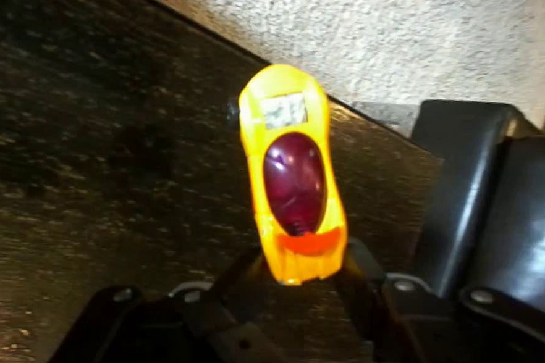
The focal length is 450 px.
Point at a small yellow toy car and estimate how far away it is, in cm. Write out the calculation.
Location: (285, 112)
Endpoints: (276, 65), (308, 280)
Size in the image = sqrt((308 - 276)^2 + (280 - 65)^2) = 217 px
Actual size ≈ 7.0 cm
Depth = focal length * actual size / size in the image = 450 * 7.0 / 217 = 14.5 cm
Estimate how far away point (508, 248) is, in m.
0.567
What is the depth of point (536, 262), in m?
0.551
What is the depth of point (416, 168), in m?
0.306
